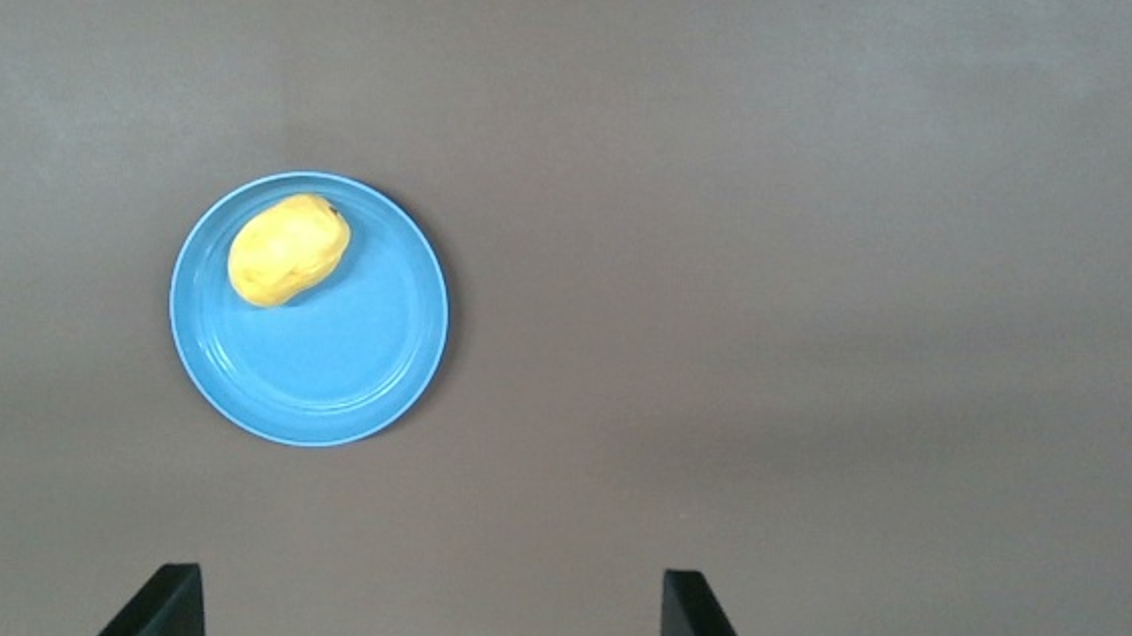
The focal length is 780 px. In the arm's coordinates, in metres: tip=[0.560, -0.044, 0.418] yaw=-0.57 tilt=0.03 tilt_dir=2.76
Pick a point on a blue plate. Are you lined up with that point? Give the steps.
Blue plate: pixel (321, 368)
Where the gripper would land: (485, 313)
Gap right in the picture ≈ -0.122 m
Gap up in the picture ≈ -0.040 m
Picture right, in the arm's axes = (cos(yaw), sin(yaw)) = (cos(-0.57), sin(-0.57)) = (0.842, -0.540)
Picture up, in the arm's axes = (-sin(yaw), cos(yaw)) = (0.540, 0.842)
Move = gap right × picture right + gap up × picture up = -0.122 × (0.842, -0.540) + (-0.040) × (0.540, 0.842) = (-0.124, 0.032) m
Target = tip + move = (0.560, -0.044) + (-0.124, 0.032) = (0.436, -0.012) m
Distance to move = √((-0.124)² + 0.032²) = 0.128 m
Lined up (within 0.02 m)? 0.128 ≥ 0.02, so no
